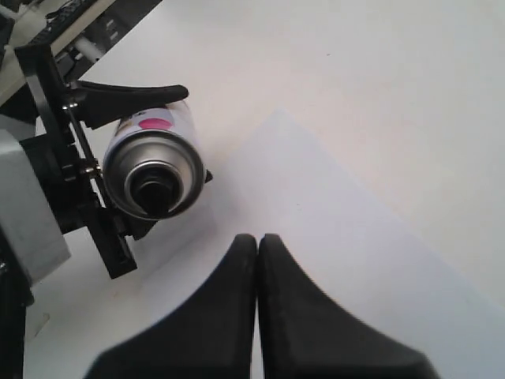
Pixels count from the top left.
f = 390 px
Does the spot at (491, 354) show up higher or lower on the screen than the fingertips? lower
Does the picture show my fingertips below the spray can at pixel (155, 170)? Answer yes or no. yes
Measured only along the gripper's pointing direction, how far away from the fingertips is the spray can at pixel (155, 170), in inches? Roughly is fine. 5
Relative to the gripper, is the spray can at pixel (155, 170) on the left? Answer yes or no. yes
